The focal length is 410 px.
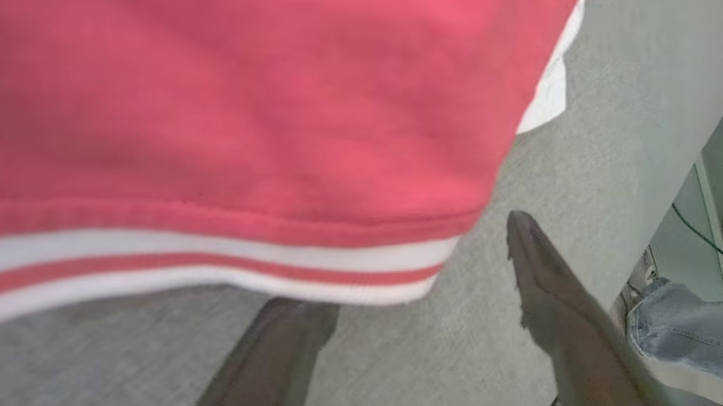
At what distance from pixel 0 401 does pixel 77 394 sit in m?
0.013

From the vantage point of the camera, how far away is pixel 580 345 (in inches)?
2.53

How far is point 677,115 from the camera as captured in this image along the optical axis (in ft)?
0.905

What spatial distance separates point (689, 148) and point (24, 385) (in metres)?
0.411

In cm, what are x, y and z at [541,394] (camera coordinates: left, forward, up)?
(-9.5, 20.3, -10.2)

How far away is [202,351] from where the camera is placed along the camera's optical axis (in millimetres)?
109

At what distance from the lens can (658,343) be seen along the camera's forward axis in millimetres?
761

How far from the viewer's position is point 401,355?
14.4cm

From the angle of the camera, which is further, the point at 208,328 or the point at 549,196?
the point at 549,196

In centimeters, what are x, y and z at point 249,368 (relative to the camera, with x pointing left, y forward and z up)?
(1.7, 6.8, -2.6)

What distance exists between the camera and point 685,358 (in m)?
0.705

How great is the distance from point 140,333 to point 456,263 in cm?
10.1

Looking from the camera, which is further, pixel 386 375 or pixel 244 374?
pixel 386 375

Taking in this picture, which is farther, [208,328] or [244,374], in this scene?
[208,328]

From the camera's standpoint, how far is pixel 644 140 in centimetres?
24.0

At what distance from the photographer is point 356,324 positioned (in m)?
0.132

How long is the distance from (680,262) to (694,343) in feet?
1.108
